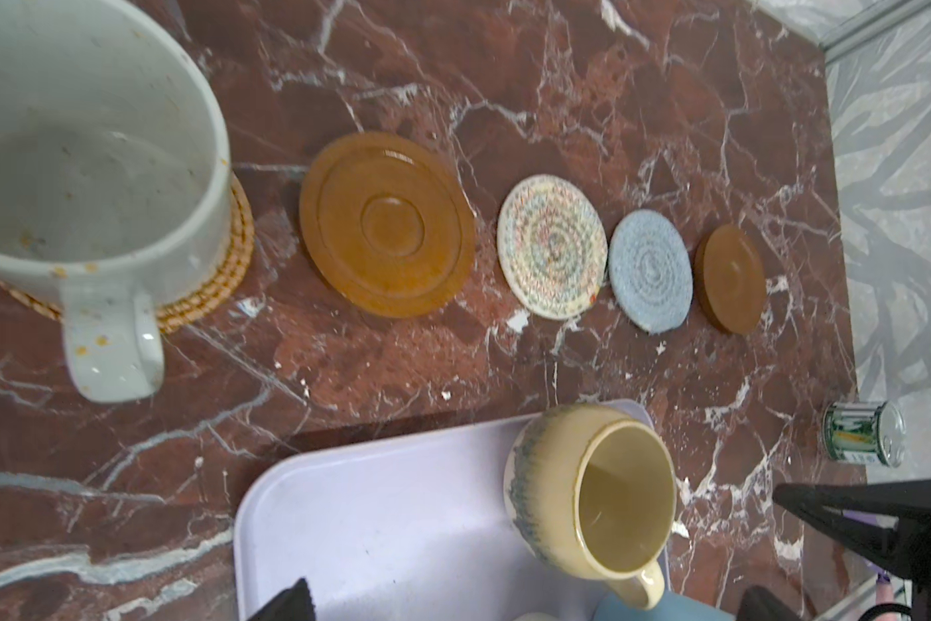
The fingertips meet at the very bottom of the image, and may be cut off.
Compute the x-y correction (tool frame, no approach) needed to point the gripper at the white cup at (48, 135). [meters] Reply in plain English.
The move is 0.202 m to the left and 0.082 m up.

What distance is the white cup at (48, 135) from the camera at? [meters] Reply in plain English.
I'd estimate 0.190 m.

